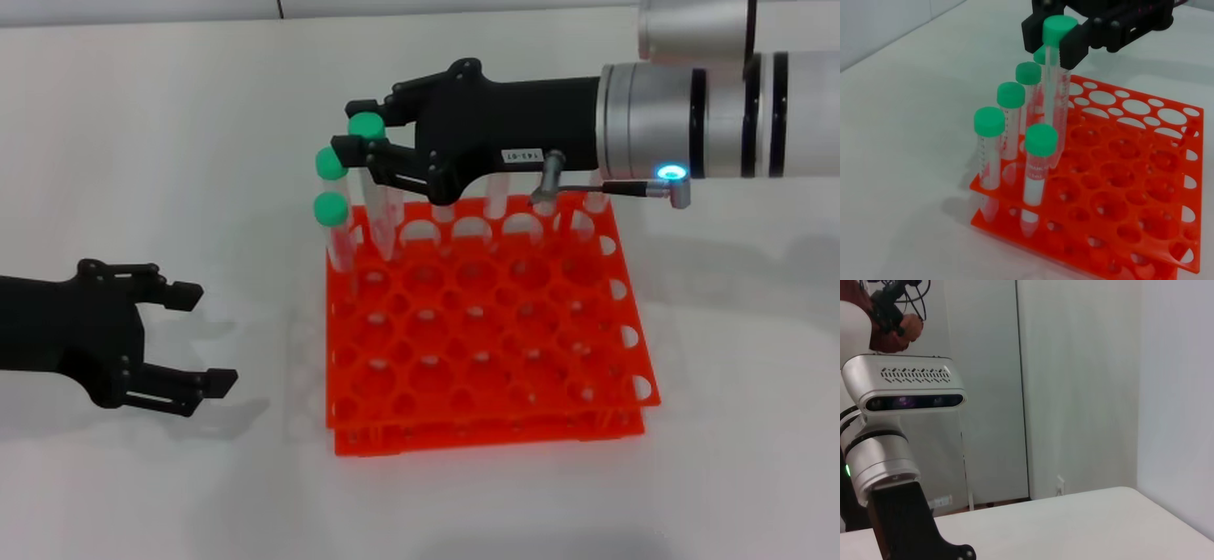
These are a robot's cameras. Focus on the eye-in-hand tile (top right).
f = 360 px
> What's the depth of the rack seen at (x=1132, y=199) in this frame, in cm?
approx. 28.0 centimetres
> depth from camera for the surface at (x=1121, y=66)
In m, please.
approx. 0.552 metres
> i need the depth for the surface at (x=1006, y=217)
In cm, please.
approx. 30.7 centimetres
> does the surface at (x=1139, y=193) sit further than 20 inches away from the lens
no
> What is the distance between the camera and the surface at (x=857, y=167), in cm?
approx. 34.8 centimetres
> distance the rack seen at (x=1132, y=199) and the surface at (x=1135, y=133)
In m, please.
approx. 0.086 metres
